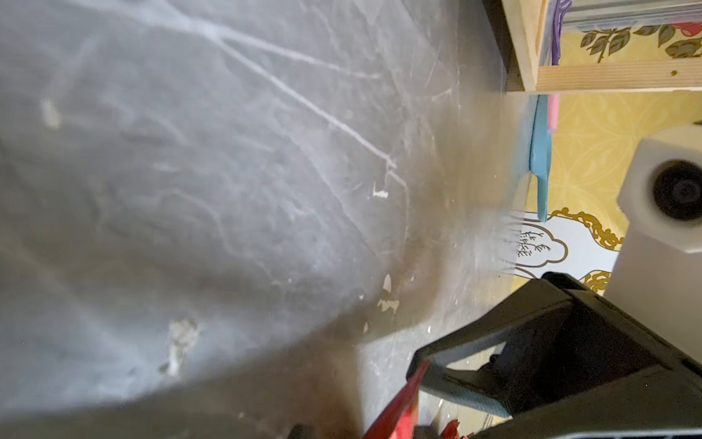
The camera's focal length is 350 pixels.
In camera coordinates, the surface at (432, 209) has a depth of 7 inches.
The distance from the camera to the surface at (379, 317) is 6 inches.
The depth of the surface at (208, 319) is 3 inches.
